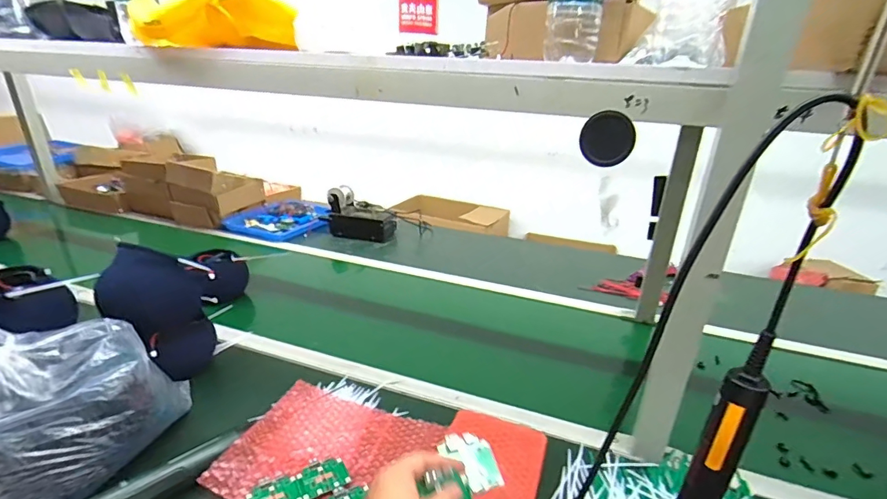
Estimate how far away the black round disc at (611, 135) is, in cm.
53.2
